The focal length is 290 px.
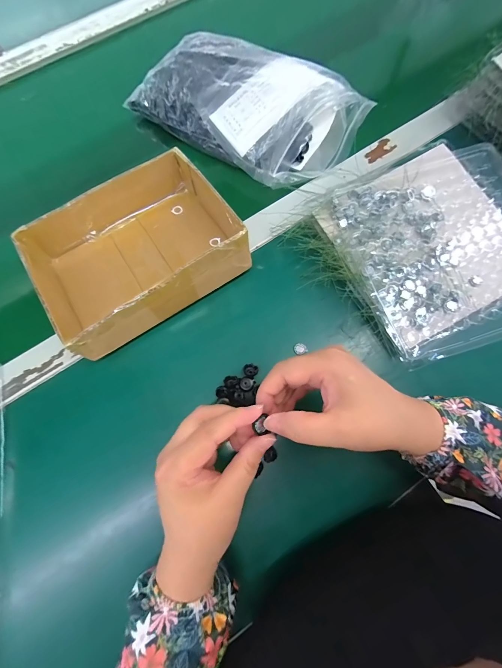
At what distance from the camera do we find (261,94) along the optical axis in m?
0.363

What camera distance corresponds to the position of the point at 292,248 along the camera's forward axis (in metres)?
0.342

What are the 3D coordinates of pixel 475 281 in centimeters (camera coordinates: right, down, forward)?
(24.0, -5.6, 31.2)

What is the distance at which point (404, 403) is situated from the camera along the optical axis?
0.208 meters

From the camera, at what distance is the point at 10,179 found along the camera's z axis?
1.583 feet

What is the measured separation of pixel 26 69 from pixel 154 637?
0.708 meters

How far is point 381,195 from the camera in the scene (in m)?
0.338

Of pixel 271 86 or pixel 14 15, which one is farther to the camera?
pixel 14 15

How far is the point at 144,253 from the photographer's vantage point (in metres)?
0.358

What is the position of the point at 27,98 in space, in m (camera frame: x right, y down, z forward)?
(-0.350, -0.370, 0.460)

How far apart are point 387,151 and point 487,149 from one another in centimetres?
11.1

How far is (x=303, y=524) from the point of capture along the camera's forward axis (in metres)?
0.271

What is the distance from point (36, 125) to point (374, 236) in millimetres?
563

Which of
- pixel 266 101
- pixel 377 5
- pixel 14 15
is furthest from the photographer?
pixel 14 15

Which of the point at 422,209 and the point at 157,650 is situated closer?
the point at 157,650

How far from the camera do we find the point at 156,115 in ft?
1.299

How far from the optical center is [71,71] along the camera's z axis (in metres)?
0.472

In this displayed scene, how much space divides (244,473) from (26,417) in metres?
0.259

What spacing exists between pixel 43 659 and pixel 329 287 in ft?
1.450

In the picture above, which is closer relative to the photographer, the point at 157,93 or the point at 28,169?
the point at 157,93

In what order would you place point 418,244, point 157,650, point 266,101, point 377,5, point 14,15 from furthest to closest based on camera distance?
1. point 14,15
2. point 377,5
3. point 266,101
4. point 418,244
5. point 157,650

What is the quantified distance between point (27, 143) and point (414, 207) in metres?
0.598

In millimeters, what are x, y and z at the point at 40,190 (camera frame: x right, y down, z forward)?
(-369, -253, 515)
